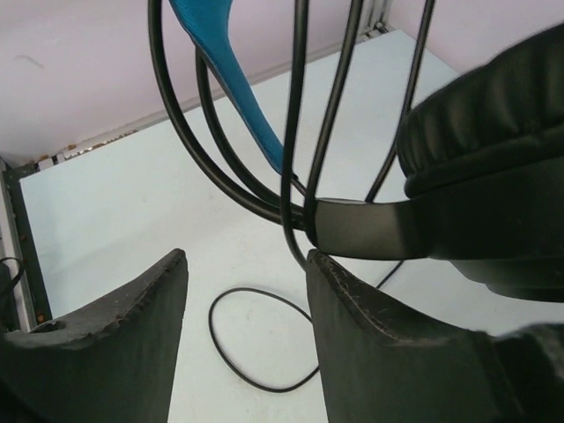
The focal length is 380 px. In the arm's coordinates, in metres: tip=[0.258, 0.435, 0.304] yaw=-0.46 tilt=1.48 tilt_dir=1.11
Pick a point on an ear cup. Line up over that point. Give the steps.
Ear cup: pixel (525, 110)
Where the gripper would land: (265, 387)
Gap right in the picture ≈ 0.063 m
Gap up in the picture ≈ -0.010 m, ignoring height (the point only appears above the landing spot because of the viewpoint)
Picture right, in the arm's axes = (cos(yaw), sin(yaw)) = (cos(-0.46), sin(-0.46)) = (0.896, -0.444)
Picture up, in the arm's axes = (-sin(yaw), cos(yaw)) = (0.444, 0.896)
Move = gap right · picture right + gap up · picture up = 0.063 · (0.896, -0.444) + (-0.010) · (0.444, 0.896) = (0.052, -0.037) m
Target = tip + move = (0.258, 0.435) + (0.052, -0.037) = (0.310, 0.398) m
Length of the move = √(0.052² + (-0.037)²) = 0.064 m
Lined up already (within 0.02 m)? 0.064 ≥ 0.02, so no
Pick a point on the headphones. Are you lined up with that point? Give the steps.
Headphones: pixel (504, 149)
Where the gripper would land: (265, 387)
Gap right in the picture ≈ 0.061 m
Gap up in the picture ≈ -0.013 m, ignoring height (the point only appears above the landing spot because of the viewpoint)
Picture right, in the arm's axes = (cos(yaw), sin(yaw)) = (cos(-0.46), sin(-0.46)) = (0.896, -0.444)
Picture up, in the arm's axes = (-sin(yaw), cos(yaw)) = (0.444, 0.896)
Move = gap right · picture right + gap up · picture up = 0.061 · (0.896, -0.444) + (-0.013) · (0.444, 0.896) = (0.049, -0.039) m
Target = tip + move = (0.258, 0.435) + (0.049, -0.039) = (0.307, 0.396) m
Length of the move = √(0.049² + (-0.039)²) = 0.063 m
Lined up (within 0.02 m)? 0.063 ≥ 0.02, so no
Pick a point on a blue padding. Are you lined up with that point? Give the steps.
Blue padding: pixel (211, 39)
Where the gripper would land: (265, 387)
Gap right in the picture ≈ -0.011 m
Gap up in the picture ≈ 0.081 m
Picture right, in the arm's axes = (cos(yaw), sin(yaw)) = (cos(-0.46), sin(-0.46)) = (0.896, -0.444)
Picture up, in the arm's axes = (-sin(yaw), cos(yaw)) = (0.444, 0.896)
Move = gap right · picture right + gap up · picture up = -0.011 · (0.896, -0.444) + 0.081 · (0.444, 0.896) = (0.026, 0.077) m
Target = tip + move = (0.258, 0.435) + (0.026, 0.077) = (0.284, 0.512) m
Length of the move = √(0.026² + 0.077²) = 0.081 m
Lined up (within 0.02 m)? 0.081 ≥ 0.02, so no
